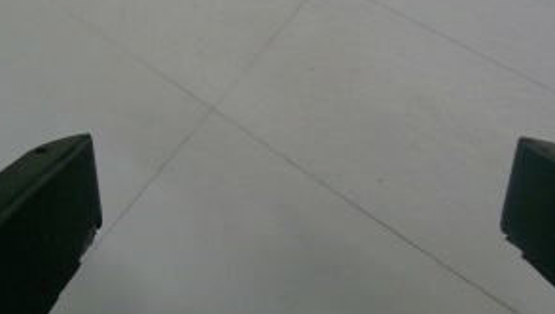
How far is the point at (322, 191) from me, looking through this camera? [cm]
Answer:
17.3
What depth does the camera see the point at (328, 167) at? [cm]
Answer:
17.6
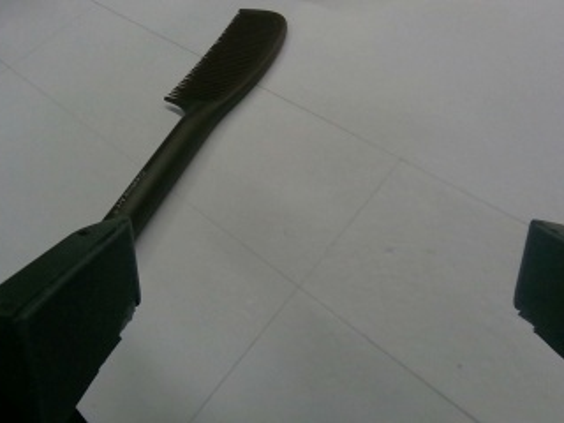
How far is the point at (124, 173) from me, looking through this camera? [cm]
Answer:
24.3
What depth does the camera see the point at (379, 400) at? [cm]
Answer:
16.2
